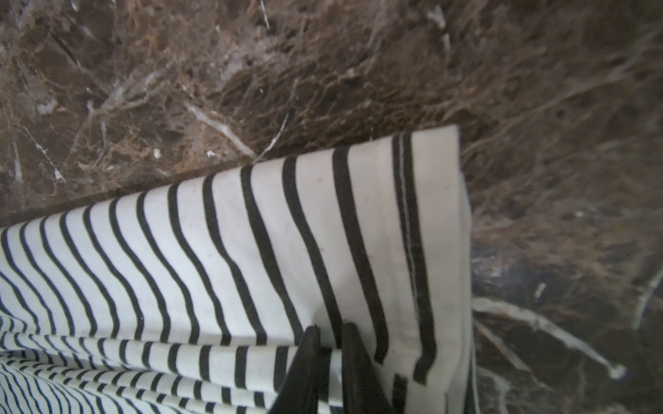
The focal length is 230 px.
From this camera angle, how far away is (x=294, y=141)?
8.4cm

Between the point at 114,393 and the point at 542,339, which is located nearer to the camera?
the point at 542,339

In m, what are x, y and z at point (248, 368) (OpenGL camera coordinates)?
(-0.038, -0.071, -0.107)

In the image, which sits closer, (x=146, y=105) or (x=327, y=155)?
(x=327, y=155)

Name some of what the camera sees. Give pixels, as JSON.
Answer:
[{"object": "hem", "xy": [441, 215]}]

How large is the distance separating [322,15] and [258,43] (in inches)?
0.93

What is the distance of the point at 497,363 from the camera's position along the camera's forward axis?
8.4 cm

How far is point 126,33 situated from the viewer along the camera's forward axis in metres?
0.09

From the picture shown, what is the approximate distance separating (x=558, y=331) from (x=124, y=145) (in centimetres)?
18.3

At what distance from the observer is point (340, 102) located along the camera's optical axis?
7.6 cm

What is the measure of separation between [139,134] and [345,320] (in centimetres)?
11.5

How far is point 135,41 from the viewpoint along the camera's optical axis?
0.09 m

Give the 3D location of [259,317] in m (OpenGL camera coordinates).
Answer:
(-0.032, -0.047, -0.103)

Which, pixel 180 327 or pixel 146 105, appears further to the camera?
pixel 180 327

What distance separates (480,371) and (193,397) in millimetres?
137

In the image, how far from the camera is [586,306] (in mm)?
72

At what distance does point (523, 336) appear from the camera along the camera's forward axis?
0.08 meters

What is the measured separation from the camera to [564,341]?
0.249 ft
